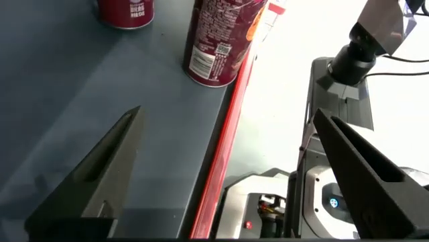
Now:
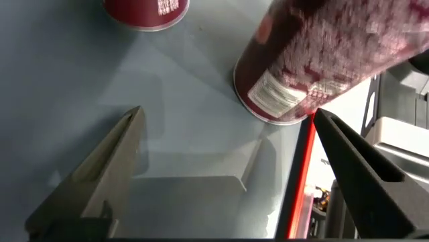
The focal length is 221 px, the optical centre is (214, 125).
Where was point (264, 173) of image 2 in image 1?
[200, 110]
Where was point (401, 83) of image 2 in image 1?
[328, 91]
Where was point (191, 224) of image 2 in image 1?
[151, 130]
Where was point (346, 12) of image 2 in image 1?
[209, 3]
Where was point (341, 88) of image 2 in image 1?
[228, 47]
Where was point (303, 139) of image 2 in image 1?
[228, 96]
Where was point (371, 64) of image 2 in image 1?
[230, 28]
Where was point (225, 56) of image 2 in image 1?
[177, 49]
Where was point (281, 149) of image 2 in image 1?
[212, 99]
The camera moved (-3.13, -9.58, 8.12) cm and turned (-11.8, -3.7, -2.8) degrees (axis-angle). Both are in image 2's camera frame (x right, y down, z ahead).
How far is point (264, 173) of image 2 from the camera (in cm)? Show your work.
Same point in image 1: (200, 110)
Lens distortion: small
Corrected for the turn = (200, 110) rotated by (11.8, 3.7, 2.8) degrees = (216, 63)
Shift in y = 63 - 173 = -110 px
Pixels from centre = 63 - 125 = -62 px
Depth = (focal length * move down - pixels from centre * move ahead) / shift = (221 * (-9.58) - (-62) * 8.12) / (-110) = (-2117.18 - (-503.44)) / (-110) = -1613.74 / (-110) = 14.7 cm
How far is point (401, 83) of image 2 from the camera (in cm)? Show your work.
Same point in image 1: (328, 91)
Lens distortion: small
Corrected for the turn = (328, 91) rotated by (11.8, 3.7, 2.8) degrees = (356, 47)
Shift in x = 356 - 401 = -45 px
Pixels from centre = 356 - 214 = 142 px
Depth = (focal length * move right - pixels from centre * move ahead) / shift = (221 * (-3.13) - 142 * 8.12) / (-45) = (-691.73 - 1153.04) / (-45) = -1844.77 / (-45) = 41.0 cm
